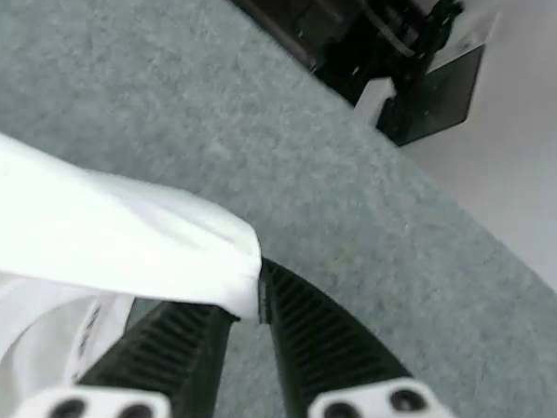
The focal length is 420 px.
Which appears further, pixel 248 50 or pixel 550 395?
pixel 550 395

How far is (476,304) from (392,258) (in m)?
0.091

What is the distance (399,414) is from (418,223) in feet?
0.939

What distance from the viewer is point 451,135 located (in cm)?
81.7

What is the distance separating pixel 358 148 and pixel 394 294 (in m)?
0.116

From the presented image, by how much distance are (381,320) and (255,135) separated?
6.51 inches

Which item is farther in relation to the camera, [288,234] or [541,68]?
[541,68]

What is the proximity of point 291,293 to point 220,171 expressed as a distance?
0.184m

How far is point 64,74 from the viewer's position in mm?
251

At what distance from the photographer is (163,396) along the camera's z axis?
0.078 m

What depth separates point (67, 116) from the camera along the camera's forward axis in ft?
0.815

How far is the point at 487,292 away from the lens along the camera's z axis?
36.3cm

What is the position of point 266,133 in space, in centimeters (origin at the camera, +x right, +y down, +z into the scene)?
(-0.8, -5.4, 30.1)

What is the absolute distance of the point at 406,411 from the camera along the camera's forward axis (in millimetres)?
76

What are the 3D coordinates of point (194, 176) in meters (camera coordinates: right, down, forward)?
(-0.055, -0.021, 0.275)

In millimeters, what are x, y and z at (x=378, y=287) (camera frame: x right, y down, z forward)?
(75, 59, 321)

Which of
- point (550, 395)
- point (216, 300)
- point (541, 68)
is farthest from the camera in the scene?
point (541, 68)

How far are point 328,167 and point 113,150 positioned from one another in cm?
15.2

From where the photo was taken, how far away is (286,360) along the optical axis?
9.1cm

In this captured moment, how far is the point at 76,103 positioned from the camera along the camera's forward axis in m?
0.252

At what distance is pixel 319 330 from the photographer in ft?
0.319

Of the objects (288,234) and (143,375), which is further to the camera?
(288,234)

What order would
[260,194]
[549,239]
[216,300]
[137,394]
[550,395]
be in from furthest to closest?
1. [549,239]
2. [550,395]
3. [260,194]
4. [216,300]
5. [137,394]
